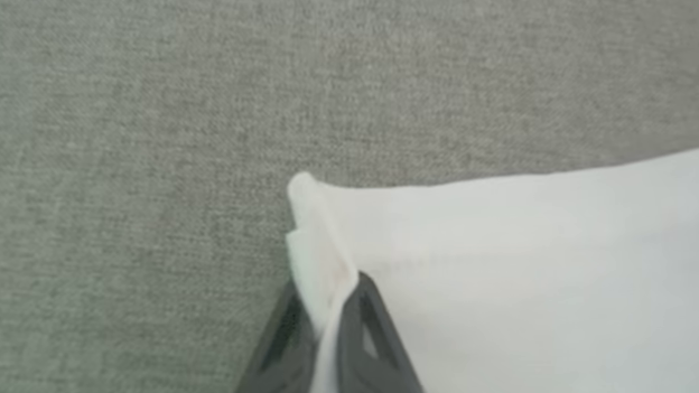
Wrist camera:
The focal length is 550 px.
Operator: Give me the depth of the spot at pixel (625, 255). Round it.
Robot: 12 centimetres
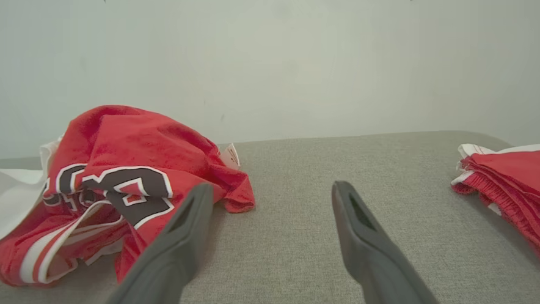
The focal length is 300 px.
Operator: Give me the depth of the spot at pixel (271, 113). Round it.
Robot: 64 centimetres
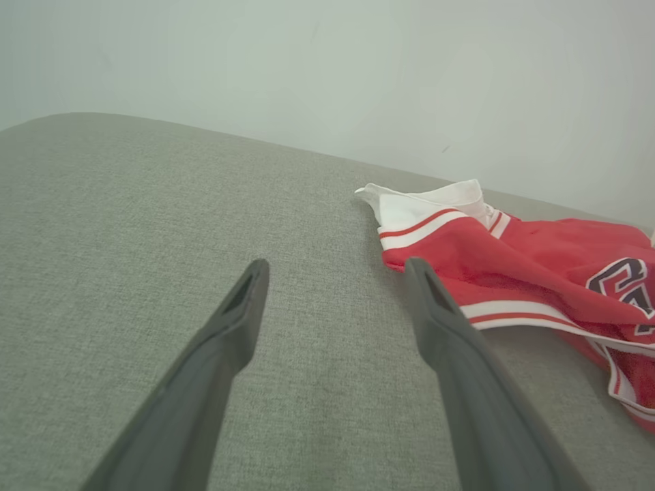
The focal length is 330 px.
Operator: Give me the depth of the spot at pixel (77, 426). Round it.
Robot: 14 centimetres
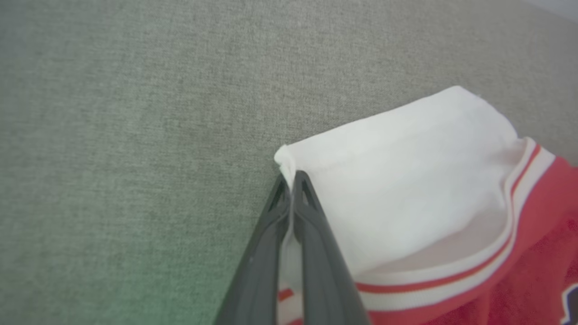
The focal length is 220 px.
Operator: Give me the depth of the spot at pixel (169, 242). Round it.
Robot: 9 centimetres
